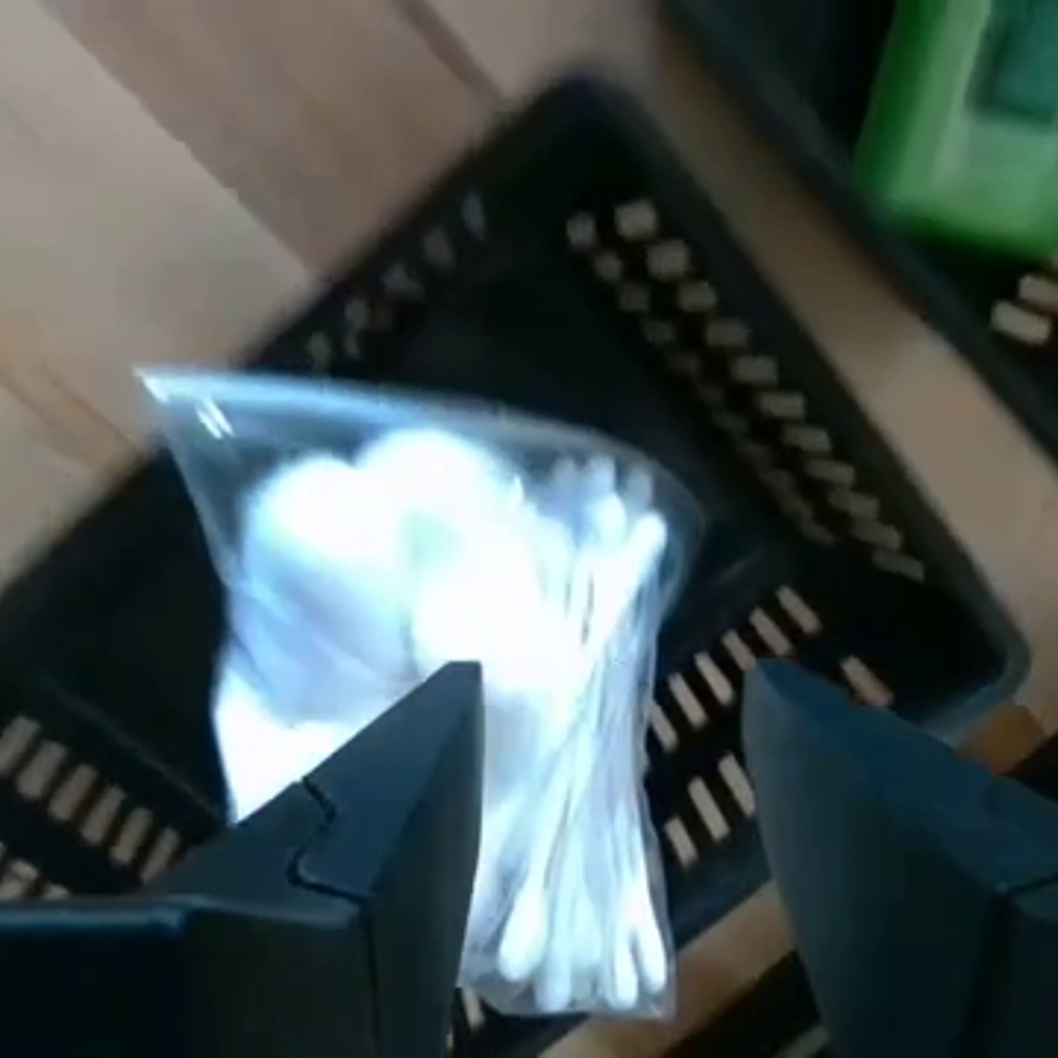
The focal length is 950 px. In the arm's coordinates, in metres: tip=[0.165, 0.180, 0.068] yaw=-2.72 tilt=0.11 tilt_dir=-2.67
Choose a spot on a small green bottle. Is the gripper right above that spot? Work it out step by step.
Small green bottle: at (1000, 77)
Spot straight below the gripper: (591, 590)
Error right in the image ≈ 0.064 m
Error up in the image ≈ 0.070 m
Image right, in the arm's axes = (cos(yaw), sin(yaw)) = (cos(-2.72), sin(-2.72)) = (-0.912, -0.409)
Image up, in the arm's axes = (-sin(yaw), cos(yaw)) = (0.409, -0.912)
Move = error right × image right + error up × image up = 0.064 × (-0.912, -0.409) + 0.070 × (0.409, -0.912) = (-0.030, -0.090) m
Goal = tip + move = (0.165, 0.180) + (-0.030, -0.090) = (0.135, 0.090) m
Distance to move = √((-0.030)² + (-0.090)²) = 0.095 m
Lined up (within 0.02 m)? 0.095 ≥ 0.02, so no
